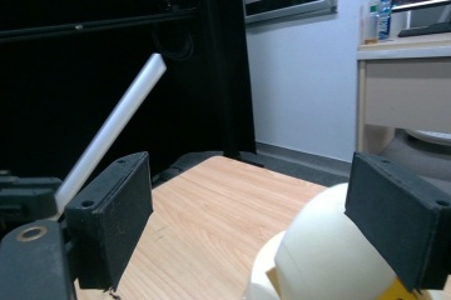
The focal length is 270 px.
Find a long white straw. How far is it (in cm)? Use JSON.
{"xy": [153, 69], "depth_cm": 19.5}
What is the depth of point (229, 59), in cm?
161.2
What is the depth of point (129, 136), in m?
1.498
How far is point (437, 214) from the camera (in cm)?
6.2
